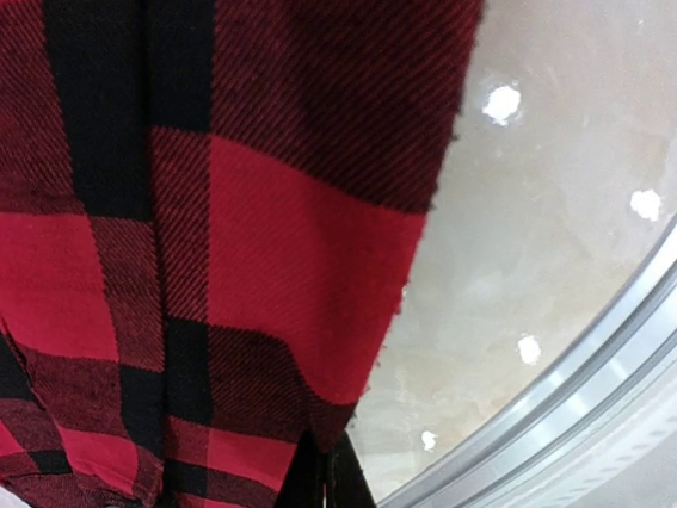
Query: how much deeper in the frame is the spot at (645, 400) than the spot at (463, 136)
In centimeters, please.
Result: ~5.9cm
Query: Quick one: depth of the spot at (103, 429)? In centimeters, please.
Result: ~9.8cm
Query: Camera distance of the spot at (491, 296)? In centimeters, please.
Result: ~8.4cm
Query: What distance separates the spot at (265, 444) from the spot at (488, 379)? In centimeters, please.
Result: ~6.2cm
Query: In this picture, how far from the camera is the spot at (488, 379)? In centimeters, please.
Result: ~10.3cm
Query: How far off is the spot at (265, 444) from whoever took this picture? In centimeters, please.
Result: ~9.5cm
